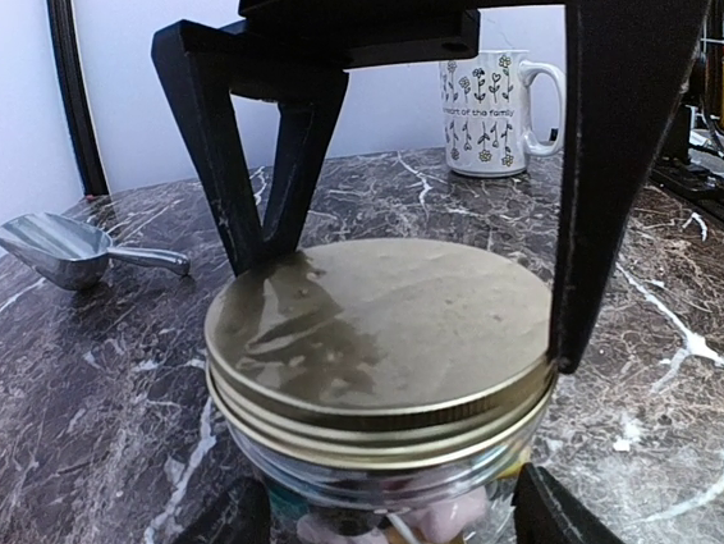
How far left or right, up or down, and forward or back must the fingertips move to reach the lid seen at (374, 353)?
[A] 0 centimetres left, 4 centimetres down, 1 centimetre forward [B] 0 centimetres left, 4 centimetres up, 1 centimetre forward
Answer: B
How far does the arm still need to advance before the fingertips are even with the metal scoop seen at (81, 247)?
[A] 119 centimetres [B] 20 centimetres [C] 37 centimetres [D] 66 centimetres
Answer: B
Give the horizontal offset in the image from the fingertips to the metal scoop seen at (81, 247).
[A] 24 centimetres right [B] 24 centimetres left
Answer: B
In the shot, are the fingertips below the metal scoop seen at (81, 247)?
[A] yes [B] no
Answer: A
